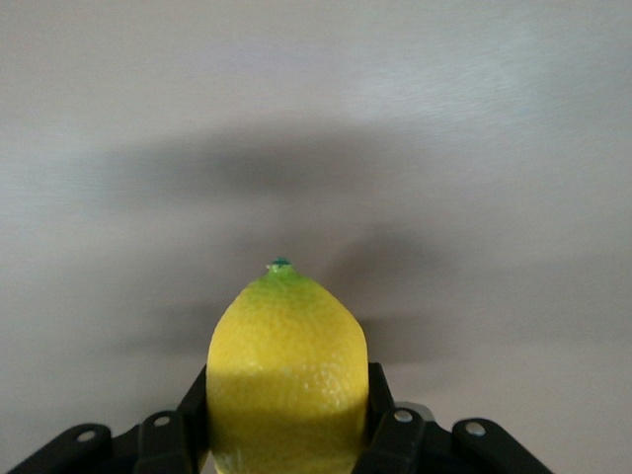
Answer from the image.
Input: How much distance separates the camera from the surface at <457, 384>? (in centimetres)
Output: 19.6 centimetres
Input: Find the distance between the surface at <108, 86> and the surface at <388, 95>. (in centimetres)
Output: 12.9 centimetres
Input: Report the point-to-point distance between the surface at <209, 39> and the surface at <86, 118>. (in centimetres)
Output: 7.1 centimetres
